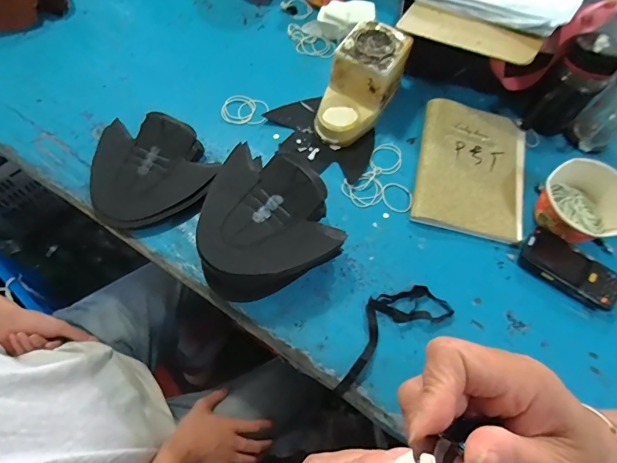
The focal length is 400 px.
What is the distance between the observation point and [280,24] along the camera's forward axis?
85.2 cm

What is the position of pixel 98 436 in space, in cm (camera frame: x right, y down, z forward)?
(-26.6, 26.0, 51.0)

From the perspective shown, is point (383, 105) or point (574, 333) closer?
point (574, 333)

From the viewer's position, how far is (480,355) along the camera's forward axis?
17.3 cm

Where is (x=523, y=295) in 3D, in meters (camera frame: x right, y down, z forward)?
(0.330, 0.099, 0.618)

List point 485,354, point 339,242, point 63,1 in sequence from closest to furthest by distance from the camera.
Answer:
point 485,354
point 339,242
point 63,1

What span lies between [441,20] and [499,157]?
25.6 cm

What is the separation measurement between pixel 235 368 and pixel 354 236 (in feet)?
2.23

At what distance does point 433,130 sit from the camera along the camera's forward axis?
721 millimetres

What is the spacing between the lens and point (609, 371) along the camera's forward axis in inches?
22.71

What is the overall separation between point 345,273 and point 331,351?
0.12 metres

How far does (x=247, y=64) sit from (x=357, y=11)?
0.24 metres

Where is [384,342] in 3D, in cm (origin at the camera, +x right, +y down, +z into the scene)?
(10.9, 15.8, 57.5)

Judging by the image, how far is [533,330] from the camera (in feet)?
1.96

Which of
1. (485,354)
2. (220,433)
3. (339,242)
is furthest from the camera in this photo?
(220,433)

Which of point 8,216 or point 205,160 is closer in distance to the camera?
point 205,160

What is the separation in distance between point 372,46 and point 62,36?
64.2 centimetres

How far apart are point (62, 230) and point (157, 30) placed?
2.712 ft

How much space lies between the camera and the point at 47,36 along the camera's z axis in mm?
823

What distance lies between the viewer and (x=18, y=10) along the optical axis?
2.646ft

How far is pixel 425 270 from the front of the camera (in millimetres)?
621

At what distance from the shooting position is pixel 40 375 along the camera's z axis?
1.519 feet
